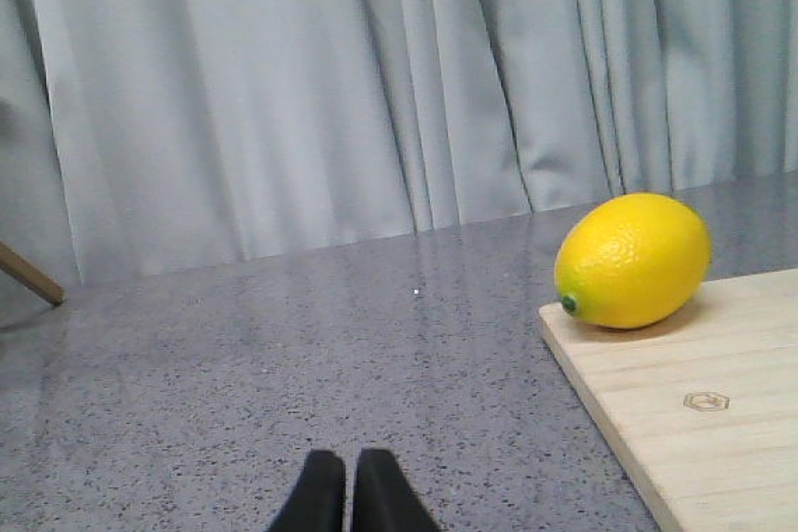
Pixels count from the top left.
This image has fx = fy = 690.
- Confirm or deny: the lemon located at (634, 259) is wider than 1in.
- Yes.
